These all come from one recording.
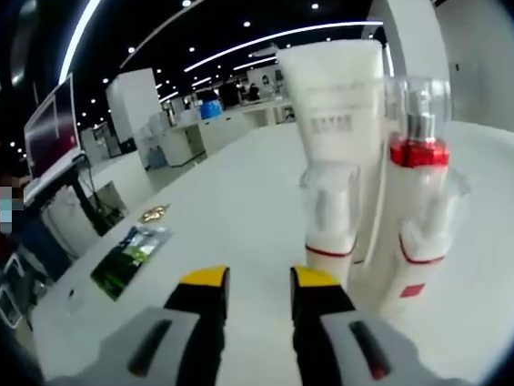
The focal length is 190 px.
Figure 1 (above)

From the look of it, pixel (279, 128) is 81.3cm from the camera.
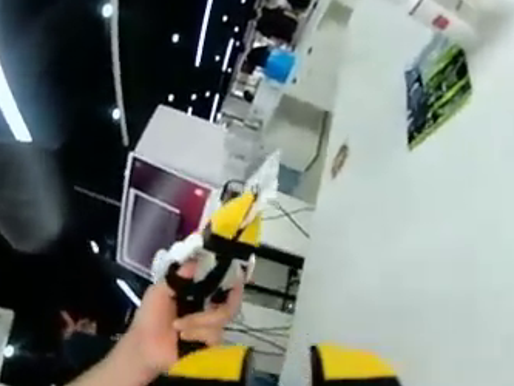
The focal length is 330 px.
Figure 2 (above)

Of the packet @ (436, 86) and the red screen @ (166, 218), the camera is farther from the red screen.
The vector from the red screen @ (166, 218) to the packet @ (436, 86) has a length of 66.2cm.
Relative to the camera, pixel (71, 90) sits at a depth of 292.1cm.
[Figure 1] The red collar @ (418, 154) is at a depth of 6.9cm.
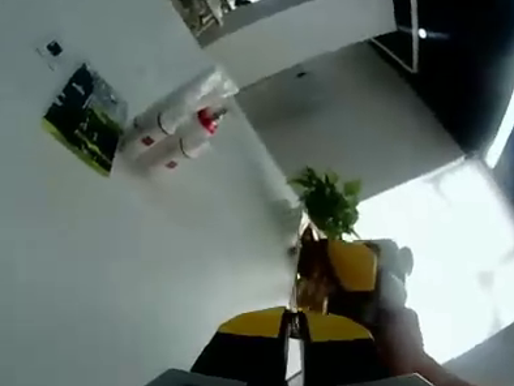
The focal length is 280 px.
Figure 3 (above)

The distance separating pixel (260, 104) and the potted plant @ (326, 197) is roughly 253.2cm.
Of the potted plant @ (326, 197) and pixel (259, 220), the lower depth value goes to pixel (259, 220).
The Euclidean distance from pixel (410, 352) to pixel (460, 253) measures 242.3cm.
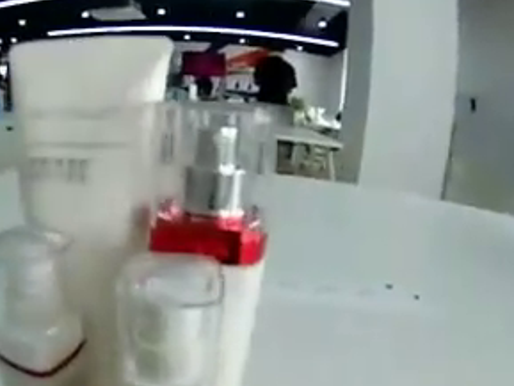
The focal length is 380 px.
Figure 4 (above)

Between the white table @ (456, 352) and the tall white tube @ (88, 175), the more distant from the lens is the white table.
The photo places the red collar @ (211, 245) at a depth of 11.1cm.
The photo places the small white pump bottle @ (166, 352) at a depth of 8.9cm.
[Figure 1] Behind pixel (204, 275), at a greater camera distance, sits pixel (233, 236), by 15.9cm.
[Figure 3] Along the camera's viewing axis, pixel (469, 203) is 206.5cm out.
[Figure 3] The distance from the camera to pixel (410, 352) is 20.3cm.
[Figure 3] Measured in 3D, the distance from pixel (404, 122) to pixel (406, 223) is 113.8cm.
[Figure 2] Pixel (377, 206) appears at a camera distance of 38.3cm.
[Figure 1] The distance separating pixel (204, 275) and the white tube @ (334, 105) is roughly 11.2cm.
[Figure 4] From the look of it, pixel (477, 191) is 269.3cm from the camera.
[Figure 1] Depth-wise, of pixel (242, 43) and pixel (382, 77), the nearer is pixel (382, 77).
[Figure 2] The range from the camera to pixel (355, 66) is 72.2cm.
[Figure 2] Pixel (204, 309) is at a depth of 31.9cm.
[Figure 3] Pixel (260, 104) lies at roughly 338.9cm from the camera.
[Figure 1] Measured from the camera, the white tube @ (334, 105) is 8.6cm away.
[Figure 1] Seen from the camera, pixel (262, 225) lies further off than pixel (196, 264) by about 4.1cm.
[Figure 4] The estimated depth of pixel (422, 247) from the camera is 53.9cm.
